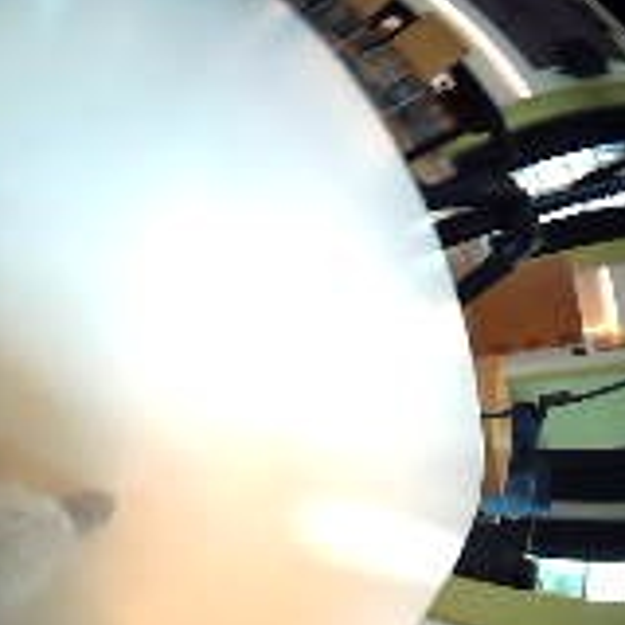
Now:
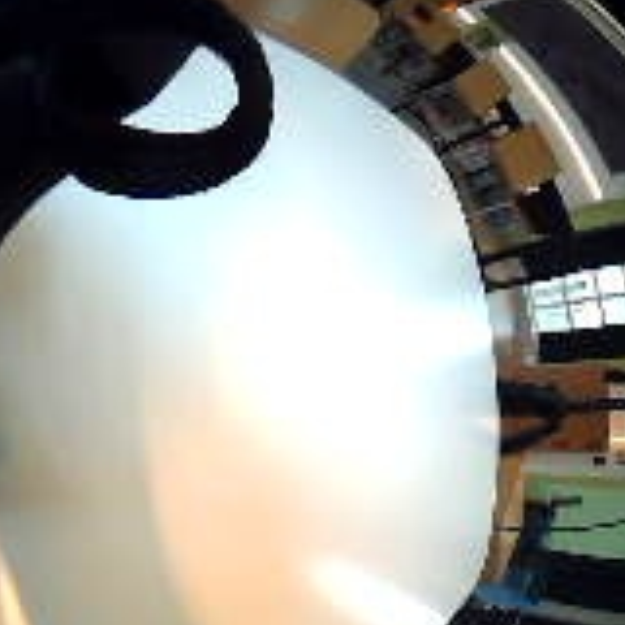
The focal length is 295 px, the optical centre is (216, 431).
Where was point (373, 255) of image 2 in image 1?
out of view
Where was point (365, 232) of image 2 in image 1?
out of view
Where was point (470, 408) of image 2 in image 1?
[319, 97]
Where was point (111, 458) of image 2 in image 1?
out of view
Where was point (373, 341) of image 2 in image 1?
out of view
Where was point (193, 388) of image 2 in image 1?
out of view
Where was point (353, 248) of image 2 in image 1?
out of view
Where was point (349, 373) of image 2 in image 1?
out of view
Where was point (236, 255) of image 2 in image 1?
out of view
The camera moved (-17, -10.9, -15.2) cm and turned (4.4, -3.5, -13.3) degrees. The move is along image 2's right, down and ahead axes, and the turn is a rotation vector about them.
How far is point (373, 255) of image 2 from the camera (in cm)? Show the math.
Match in image 1: out of view, so can't triangulate
Depth by eye ~ 17.0 cm
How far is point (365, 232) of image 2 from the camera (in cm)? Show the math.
Match in image 1: out of view, so can't triangulate
Depth by eye ~ 16.7 cm
